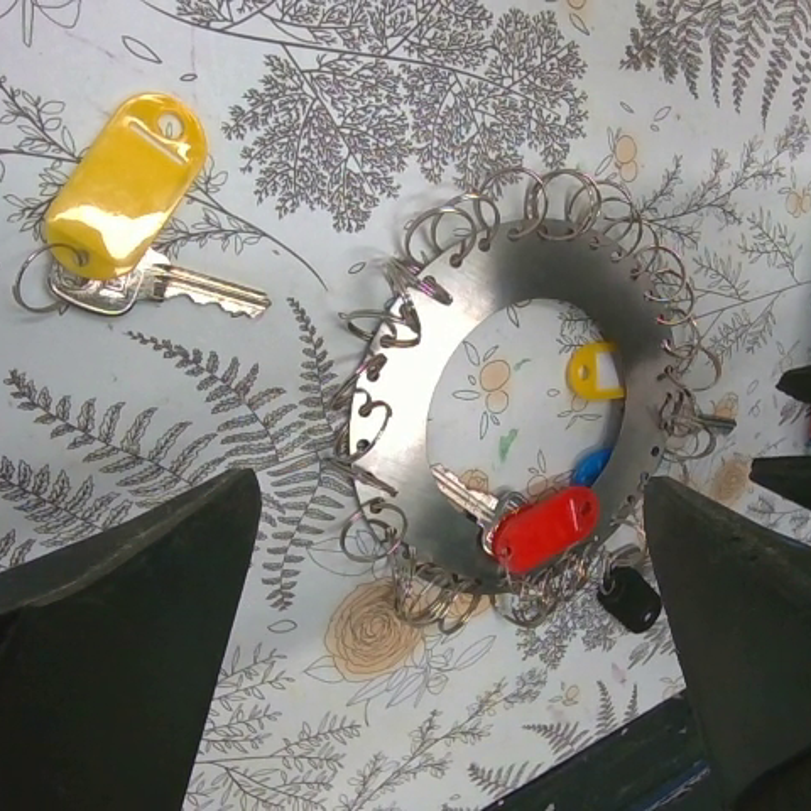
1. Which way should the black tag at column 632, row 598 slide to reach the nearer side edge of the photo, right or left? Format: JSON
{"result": "right"}
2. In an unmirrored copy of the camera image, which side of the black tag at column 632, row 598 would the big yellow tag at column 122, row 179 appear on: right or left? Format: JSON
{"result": "left"}
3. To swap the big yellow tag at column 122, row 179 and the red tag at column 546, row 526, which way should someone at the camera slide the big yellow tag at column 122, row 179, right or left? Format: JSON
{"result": "right"}
